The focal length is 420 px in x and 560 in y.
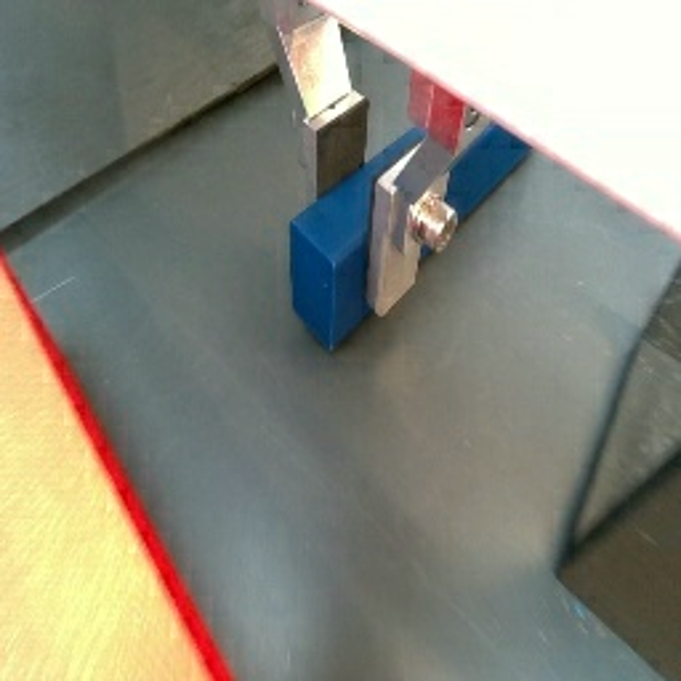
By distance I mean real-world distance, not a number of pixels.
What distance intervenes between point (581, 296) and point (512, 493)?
0.078m

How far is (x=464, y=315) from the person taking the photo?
0.525 feet

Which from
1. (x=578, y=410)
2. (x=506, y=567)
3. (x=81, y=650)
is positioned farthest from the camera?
(x=578, y=410)

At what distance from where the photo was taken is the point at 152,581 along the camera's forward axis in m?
0.065

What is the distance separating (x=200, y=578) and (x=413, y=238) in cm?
9.6

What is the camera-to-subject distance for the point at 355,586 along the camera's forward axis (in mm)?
113

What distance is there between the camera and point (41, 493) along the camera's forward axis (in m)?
0.071

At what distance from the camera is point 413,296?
164 mm

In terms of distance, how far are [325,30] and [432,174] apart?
0.175ft

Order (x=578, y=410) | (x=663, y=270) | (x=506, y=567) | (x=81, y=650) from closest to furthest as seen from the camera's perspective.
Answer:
(x=81, y=650) → (x=506, y=567) → (x=578, y=410) → (x=663, y=270)

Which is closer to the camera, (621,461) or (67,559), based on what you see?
(67,559)

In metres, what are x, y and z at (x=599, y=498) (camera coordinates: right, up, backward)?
(0.077, -0.034, -0.119)

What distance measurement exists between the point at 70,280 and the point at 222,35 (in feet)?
0.408

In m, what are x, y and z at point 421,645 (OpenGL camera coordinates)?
(0.023, -0.058, -0.106)

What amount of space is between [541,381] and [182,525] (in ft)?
0.405

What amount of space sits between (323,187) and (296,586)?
9.9 centimetres

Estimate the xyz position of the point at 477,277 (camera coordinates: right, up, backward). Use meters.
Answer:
(0.059, 0.020, -0.170)

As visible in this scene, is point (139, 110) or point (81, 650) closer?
point (81, 650)

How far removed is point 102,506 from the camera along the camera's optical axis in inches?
2.77

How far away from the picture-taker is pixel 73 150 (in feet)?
0.586

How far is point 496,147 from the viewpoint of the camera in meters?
0.195

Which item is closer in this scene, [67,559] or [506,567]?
[67,559]

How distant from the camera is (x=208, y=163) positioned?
20.3 cm
